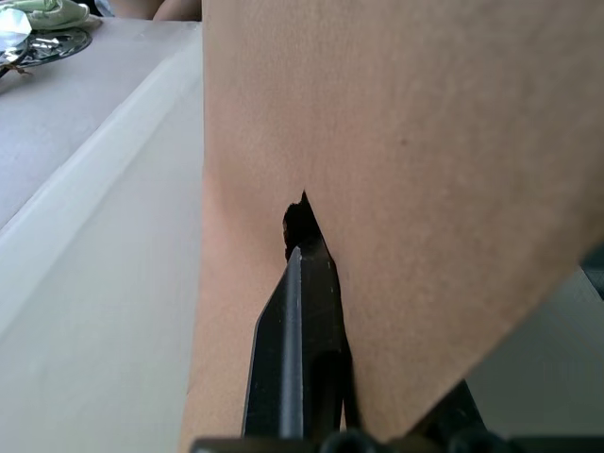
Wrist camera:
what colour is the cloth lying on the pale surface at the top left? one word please green
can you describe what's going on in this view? a big plain brown sheet that looks like cardboard fills most of the view, with a dark torn slit in it right by the black gripper. on the left there's a pale surface with a green cloth and some shiny and dark items near the top corner. a bit of someone's bare skin shows at the very top edge.
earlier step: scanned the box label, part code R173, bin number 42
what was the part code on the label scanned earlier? it was R173
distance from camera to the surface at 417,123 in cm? Its depth is about 6.3 cm.
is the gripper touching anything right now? yes, it looks to be at a slit in the brown cardboard-like sheet.
